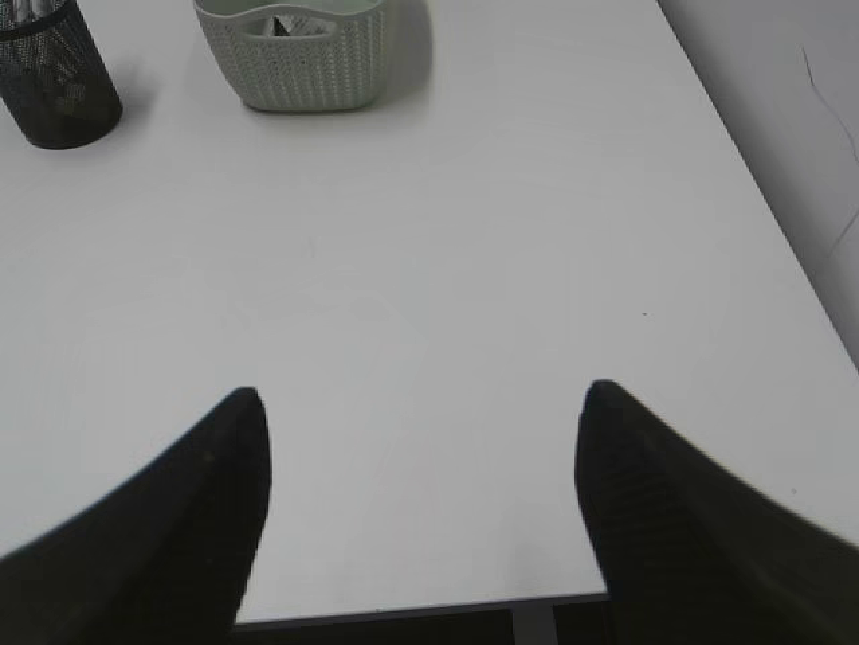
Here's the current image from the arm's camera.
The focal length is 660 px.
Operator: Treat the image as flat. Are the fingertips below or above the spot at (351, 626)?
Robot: above
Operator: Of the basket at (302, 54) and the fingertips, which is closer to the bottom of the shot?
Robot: the fingertips
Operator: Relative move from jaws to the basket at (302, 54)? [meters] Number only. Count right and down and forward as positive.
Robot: [-0.081, -0.035, +0.409]
